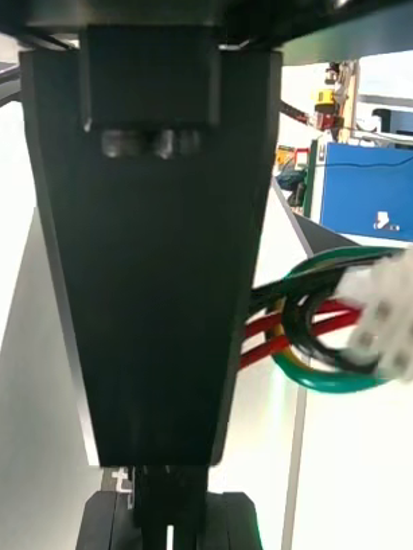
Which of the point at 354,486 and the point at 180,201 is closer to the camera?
the point at 180,201

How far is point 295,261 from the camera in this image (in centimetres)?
22.3

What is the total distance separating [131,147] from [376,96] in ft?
10.03

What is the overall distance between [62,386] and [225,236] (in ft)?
0.46

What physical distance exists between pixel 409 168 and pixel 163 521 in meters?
2.68

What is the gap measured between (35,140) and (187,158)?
18 millimetres

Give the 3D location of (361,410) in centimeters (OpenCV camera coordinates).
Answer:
(6.7, 5.9, 23.6)

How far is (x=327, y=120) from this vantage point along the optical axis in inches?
109.53

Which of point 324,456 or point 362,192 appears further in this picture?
point 362,192

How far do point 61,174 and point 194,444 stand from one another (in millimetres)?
44

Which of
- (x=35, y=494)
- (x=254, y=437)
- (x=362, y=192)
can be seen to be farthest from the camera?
(x=362, y=192)

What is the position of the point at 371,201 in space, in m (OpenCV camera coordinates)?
(0.776, -0.350, 2.516)

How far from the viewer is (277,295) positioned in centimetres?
8.1

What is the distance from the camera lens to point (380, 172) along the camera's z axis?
2.54 metres

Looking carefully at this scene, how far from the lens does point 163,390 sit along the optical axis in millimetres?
74

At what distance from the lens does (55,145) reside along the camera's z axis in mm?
59

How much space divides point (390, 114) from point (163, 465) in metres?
3.01

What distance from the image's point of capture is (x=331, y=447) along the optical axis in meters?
0.23

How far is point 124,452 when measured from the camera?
7.9 centimetres

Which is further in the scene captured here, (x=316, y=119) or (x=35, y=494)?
(x=316, y=119)

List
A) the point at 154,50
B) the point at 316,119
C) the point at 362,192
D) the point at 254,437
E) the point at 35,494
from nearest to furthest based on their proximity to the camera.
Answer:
the point at 154,50
the point at 35,494
the point at 254,437
the point at 362,192
the point at 316,119

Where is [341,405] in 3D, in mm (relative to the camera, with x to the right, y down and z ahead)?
(57, 56, 233)

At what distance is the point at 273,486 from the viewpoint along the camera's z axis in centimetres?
21.0
